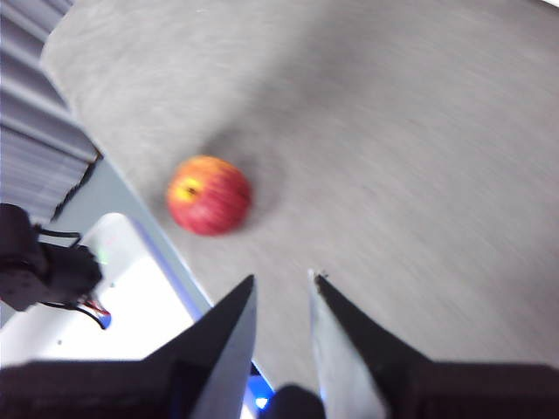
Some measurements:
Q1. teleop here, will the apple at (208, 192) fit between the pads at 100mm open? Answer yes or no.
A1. yes

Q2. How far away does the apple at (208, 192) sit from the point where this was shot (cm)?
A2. about 33.2cm

